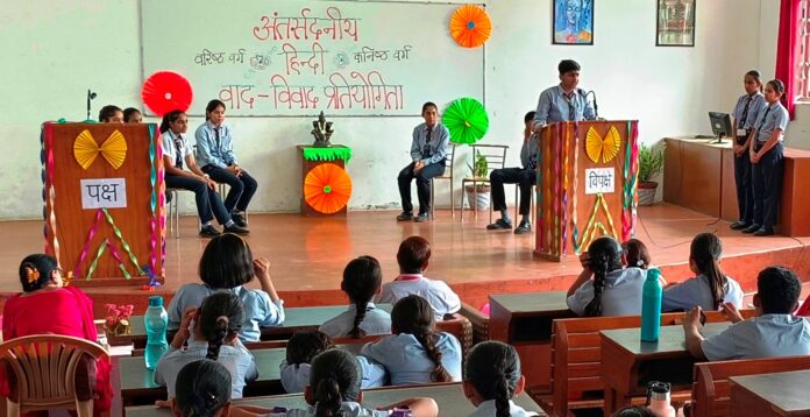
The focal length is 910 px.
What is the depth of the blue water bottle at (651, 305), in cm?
331.2
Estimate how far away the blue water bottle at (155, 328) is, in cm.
331.1
